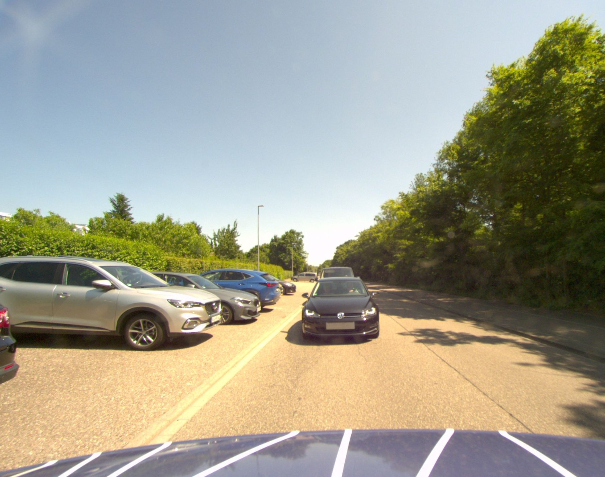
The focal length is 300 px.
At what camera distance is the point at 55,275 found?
293 inches

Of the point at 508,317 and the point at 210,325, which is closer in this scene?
the point at 210,325

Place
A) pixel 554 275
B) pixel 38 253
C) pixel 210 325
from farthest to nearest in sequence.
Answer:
1. pixel 554 275
2. pixel 38 253
3. pixel 210 325

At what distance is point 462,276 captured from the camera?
81.7 ft

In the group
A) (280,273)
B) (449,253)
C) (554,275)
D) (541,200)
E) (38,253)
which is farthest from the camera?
(280,273)

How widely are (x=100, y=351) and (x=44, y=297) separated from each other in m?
1.36

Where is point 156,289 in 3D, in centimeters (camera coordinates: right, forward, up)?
(-325, 740, -122)

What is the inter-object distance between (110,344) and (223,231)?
2880cm

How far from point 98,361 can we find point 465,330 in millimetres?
8886

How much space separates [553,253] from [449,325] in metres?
6.24

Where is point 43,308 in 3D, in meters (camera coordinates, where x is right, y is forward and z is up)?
(-4.43, 5.92, -1.28)

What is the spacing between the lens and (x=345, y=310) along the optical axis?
6078 millimetres

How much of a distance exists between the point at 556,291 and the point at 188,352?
1638 centimetres

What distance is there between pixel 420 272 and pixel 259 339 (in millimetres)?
27688

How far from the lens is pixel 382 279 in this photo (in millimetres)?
57202

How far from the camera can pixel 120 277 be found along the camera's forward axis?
6644 millimetres

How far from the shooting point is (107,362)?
5.63 metres

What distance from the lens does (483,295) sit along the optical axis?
17.2 meters

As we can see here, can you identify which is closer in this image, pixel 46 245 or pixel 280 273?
pixel 46 245

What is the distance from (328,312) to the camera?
19.8 feet

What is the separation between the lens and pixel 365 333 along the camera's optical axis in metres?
5.89

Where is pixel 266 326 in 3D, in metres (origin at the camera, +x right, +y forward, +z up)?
(-1.03, 9.31, -2.75)
